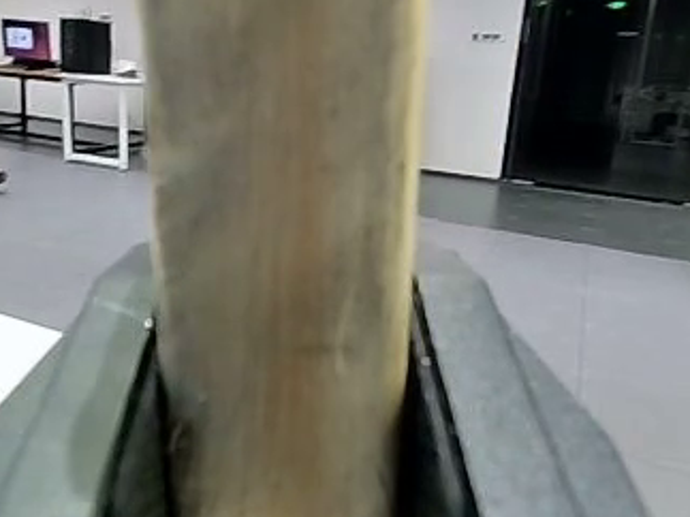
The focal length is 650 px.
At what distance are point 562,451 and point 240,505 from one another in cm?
3.2

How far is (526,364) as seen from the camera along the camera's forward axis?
2.57 inches

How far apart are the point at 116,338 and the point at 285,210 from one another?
0.076ft

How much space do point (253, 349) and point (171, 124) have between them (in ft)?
0.073

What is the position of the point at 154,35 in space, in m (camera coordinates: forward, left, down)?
(0.055, 0.017, -0.020)

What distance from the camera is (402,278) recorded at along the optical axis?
0.205ft

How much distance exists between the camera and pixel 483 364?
0.212 feet

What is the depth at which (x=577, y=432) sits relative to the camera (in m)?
0.060

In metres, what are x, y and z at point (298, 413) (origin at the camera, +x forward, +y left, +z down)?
(0.064, 0.005, 0.015)

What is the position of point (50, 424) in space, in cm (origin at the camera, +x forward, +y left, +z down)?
(5.7, 2.6, 1.5)

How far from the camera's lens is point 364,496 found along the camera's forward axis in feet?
0.227

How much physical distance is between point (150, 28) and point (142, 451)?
38 millimetres

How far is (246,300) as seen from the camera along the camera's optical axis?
60 millimetres

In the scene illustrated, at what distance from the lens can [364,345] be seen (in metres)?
0.063

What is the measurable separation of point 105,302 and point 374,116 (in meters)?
0.036

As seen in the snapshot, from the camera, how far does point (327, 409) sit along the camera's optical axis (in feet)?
0.211

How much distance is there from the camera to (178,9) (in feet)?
0.174

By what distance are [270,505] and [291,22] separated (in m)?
0.048
